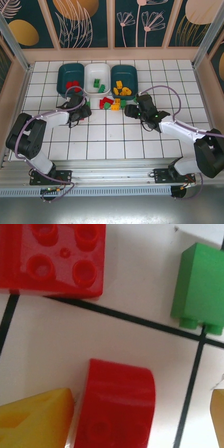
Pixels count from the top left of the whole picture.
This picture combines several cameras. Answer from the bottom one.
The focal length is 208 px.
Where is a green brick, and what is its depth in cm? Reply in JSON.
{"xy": [210, 288], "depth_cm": 10.4}
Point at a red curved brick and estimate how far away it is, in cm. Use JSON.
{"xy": [113, 405], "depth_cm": 7.5}
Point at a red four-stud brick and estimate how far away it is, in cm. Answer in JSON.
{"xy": [49, 252], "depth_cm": 8.1}
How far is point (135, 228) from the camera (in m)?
0.11
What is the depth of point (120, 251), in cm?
10.8
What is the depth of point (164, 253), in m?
0.11
